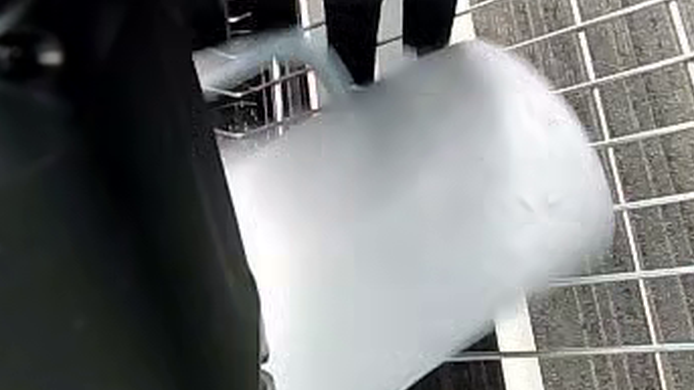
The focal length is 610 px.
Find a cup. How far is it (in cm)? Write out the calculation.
Pixel: (421, 229)
Edges: (356, 90), (463, 349)
Apparent span = sqrt((463 - 356)**2 + (349 - 90)**2) = 280 px
Actual span ~ 6.7 cm
Depth = focal length * actual span / apparent span = 610 * 6.7 / 280 = 14.6 cm
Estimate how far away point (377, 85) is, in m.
0.151
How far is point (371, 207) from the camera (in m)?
0.143
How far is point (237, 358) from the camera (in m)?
0.071
